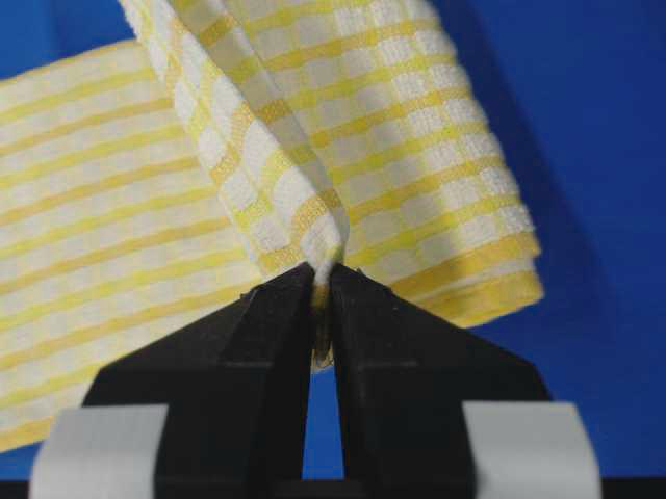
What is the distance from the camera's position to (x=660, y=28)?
24.7cm

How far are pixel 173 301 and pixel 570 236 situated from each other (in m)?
0.137

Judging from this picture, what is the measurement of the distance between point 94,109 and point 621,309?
0.646 ft

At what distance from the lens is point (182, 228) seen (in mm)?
232

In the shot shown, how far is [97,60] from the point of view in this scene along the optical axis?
24.9cm

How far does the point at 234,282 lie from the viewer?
8.88 inches

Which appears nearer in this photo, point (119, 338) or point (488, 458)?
point (488, 458)

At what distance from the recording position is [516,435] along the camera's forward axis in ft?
0.239

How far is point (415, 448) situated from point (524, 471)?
0.011 meters

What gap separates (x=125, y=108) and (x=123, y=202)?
3.6 cm

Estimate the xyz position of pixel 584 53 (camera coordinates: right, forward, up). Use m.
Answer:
(0.093, 0.247, 0.075)

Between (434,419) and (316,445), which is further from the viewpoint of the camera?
(316,445)

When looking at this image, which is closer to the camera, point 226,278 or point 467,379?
point 467,379

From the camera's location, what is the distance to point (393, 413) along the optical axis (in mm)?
77

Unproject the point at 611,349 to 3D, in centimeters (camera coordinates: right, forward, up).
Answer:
(9.3, 22.2, -3.0)

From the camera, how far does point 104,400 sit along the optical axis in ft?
0.255

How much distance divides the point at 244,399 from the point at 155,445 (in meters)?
0.011

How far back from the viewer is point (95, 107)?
24.5cm

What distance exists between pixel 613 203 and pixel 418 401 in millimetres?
181

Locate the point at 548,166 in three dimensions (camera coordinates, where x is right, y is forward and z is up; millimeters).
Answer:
(77, 238, 32)

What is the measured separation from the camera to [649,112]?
0.239 m
